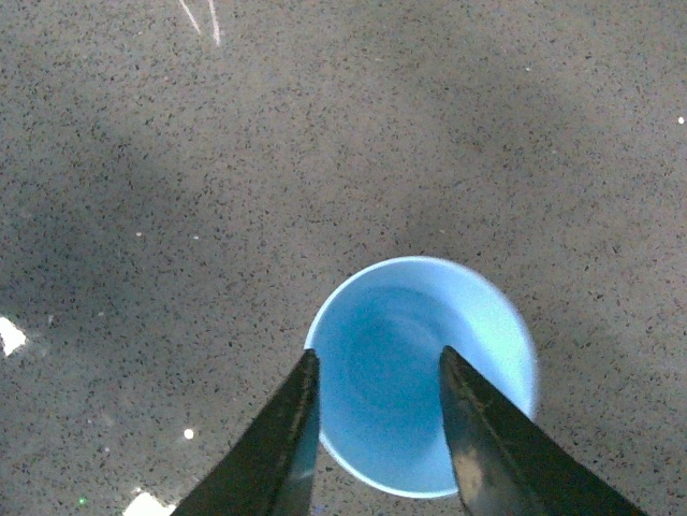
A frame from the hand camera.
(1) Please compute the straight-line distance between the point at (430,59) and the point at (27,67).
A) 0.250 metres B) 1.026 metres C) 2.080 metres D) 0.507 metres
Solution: A) 0.250 metres
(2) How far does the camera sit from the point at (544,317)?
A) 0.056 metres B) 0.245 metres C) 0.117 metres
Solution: B) 0.245 metres
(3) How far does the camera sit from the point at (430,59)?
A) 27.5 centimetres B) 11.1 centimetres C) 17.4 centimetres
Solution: A) 27.5 centimetres
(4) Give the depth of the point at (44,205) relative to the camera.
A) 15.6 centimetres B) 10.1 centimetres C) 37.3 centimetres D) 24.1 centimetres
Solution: D) 24.1 centimetres
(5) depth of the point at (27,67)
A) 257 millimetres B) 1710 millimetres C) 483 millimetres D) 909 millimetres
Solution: A) 257 millimetres
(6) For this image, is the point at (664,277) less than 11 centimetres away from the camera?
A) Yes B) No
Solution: B) No
